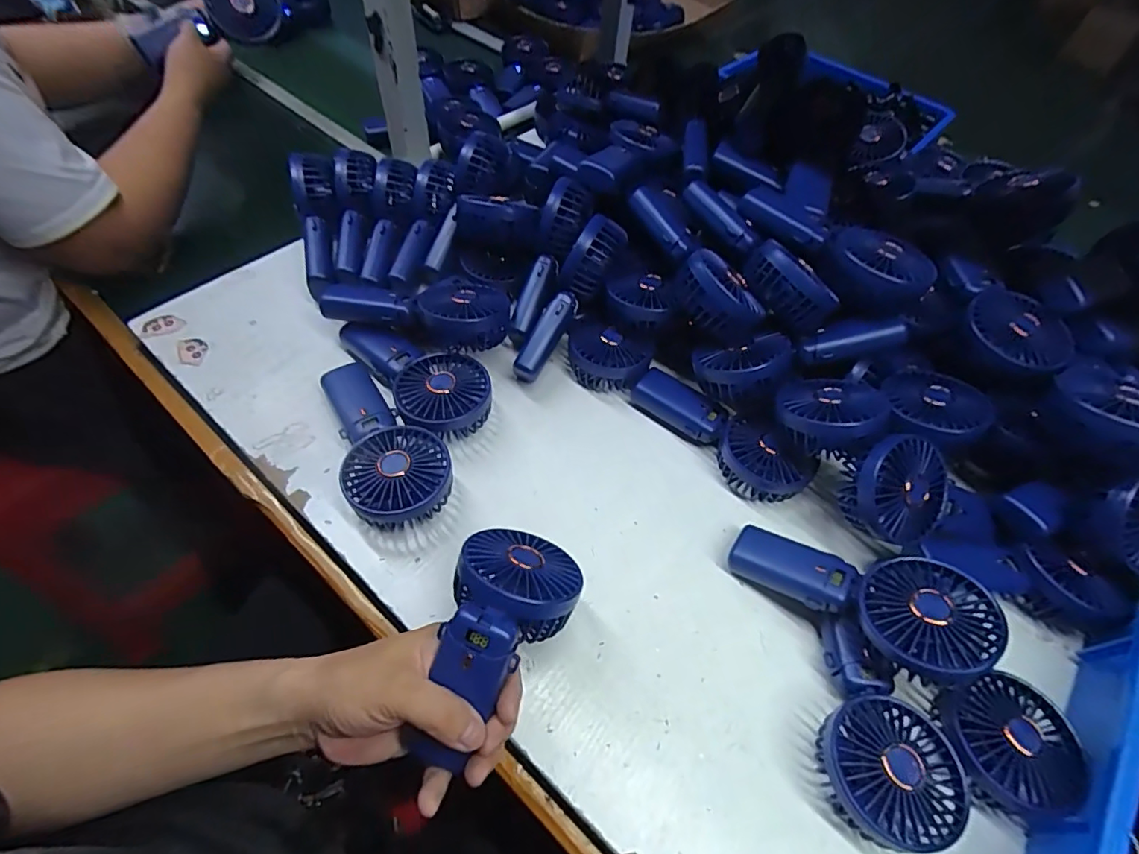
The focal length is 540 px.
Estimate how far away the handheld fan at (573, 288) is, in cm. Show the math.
Endpoints: (613, 221), (518, 379)
Actual size ≈ 18.8 cm
Size in the image = √((613 − 518)² + (379 − 221)²) = 184 px
Distance = focal length × actual size ÷ size in the image = 540 × 18.8 ÷ 184 = 55.2 cm
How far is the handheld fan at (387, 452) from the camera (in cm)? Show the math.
Endpoints: (356, 362), (388, 529)
Actual size ≈ 14.8 cm
Size in the image = √((388 − 356)² + (529 − 362)²) = 170 px
Distance = focal length × actual size ÷ size in the image = 540 × 14.8 ÷ 170 = 47.0 cm
